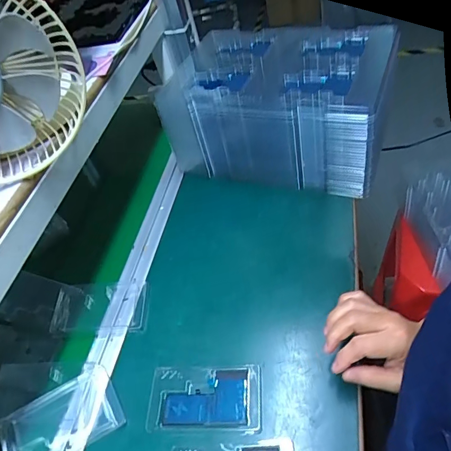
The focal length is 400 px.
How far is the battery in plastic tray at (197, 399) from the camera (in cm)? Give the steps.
Edges: (150, 399), (261, 399)
Actual size ≈ 12.7 cm
Size in the image = 261 - 150 = 111 px
Distance from the camera = focal length × actual size / size in the image = 400 × 12.7 / 111 = 45.8 cm
